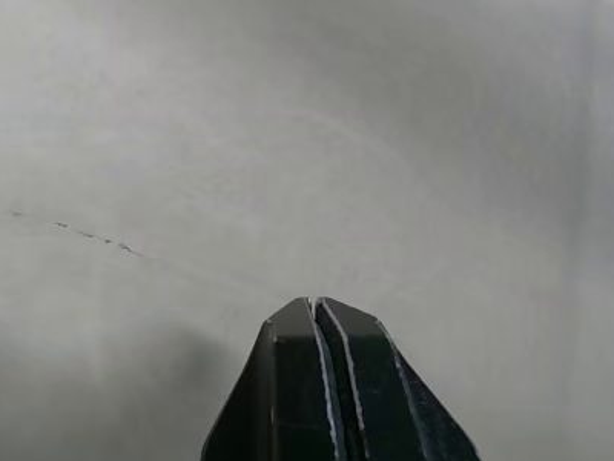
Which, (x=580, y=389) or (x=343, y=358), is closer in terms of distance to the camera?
(x=343, y=358)

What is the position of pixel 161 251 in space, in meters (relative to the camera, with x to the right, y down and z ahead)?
(-0.029, 0.004, 0.118)

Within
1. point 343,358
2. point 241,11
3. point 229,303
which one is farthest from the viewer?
point 241,11

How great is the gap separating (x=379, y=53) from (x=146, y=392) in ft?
0.387

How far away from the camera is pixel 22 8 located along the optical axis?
0.137 m

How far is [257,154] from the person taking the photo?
0.140 meters

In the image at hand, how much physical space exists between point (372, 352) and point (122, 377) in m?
0.050

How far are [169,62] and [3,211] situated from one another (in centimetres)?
5.5

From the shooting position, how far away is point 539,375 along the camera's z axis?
0.134 m

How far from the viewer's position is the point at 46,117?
0.125 m

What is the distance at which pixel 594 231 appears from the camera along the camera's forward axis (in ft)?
0.562

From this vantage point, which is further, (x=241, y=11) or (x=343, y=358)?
(x=241, y=11)

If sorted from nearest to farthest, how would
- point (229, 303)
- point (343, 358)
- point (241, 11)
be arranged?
point (343, 358)
point (229, 303)
point (241, 11)

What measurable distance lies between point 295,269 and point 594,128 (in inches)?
5.00

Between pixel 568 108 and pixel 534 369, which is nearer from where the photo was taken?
pixel 534 369

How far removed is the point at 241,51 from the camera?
0.507ft

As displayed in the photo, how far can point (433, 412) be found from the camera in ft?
0.224

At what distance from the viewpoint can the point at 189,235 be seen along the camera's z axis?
12.2cm

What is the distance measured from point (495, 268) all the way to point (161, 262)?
0.080 m

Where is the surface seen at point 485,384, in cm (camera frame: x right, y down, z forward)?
(3.8, 3.3, 12.8)

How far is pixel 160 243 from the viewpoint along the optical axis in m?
0.119

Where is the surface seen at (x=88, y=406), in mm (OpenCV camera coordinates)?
(-37, 29, 97)

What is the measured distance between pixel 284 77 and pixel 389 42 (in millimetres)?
42
